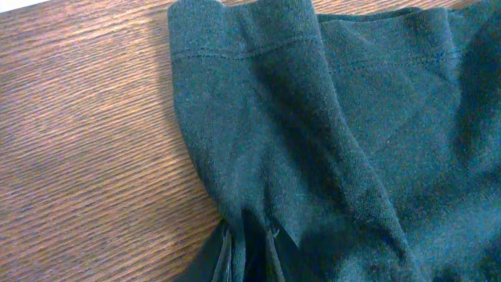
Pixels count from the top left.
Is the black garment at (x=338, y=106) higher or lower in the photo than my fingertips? higher
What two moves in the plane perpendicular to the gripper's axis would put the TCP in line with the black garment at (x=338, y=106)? 3.9 centimetres to the right and 3.7 centimetres up
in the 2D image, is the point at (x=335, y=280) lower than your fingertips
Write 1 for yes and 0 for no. 1
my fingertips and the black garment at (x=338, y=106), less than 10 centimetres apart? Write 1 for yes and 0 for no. 1
